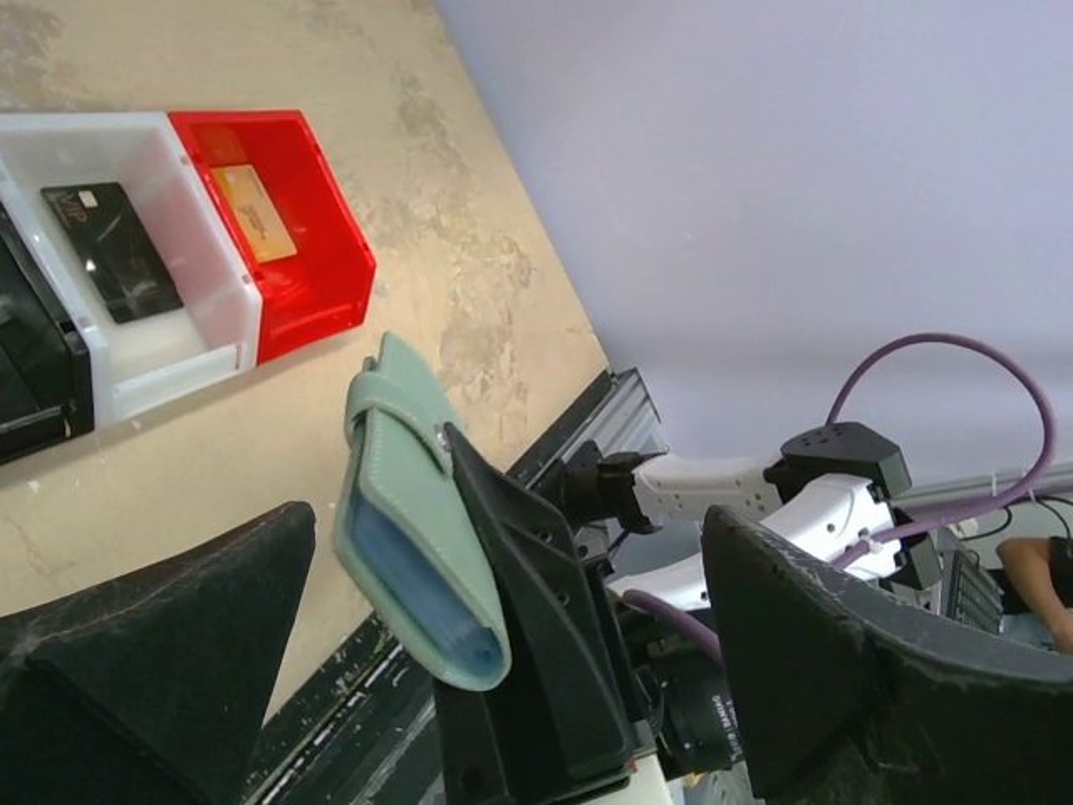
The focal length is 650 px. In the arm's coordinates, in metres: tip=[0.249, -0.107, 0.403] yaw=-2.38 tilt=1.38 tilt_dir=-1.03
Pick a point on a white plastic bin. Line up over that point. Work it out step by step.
White plastic bin: at (165, 356)
Spot straight below the gripper: (420, 541)
Gap right in the image ~ 0.023 m (measured parallel to the ground, though from here the point appears left of the landing spot)
Gap up in the image ~ 0.203 m
Image right, in the arm's axes = (cos(yaw), sin(yaw)) = (cos(-2.38), sin(-2.38)) = (-0.724, -0.690)
Image up, in the arm's axes = (-sin(yaw), cos(yaw)) = (0.690, -0.724)
Move = gap right * image right + gap up * image up = 0.023 * (-0.724, -0.690) + 0.203 * (0.690, -0.724) = (0.123, -0.163) m
New position = tip + move = (0.249, -0.107) + (0.123, -0.163) = (0.372, -0.270) m
Distance to move = sqrt(0.123**2 + (-0.163)**2) = 0.204 m
Lined up before the move (within 0.02 m)? 0.204 >= 0.02, so no
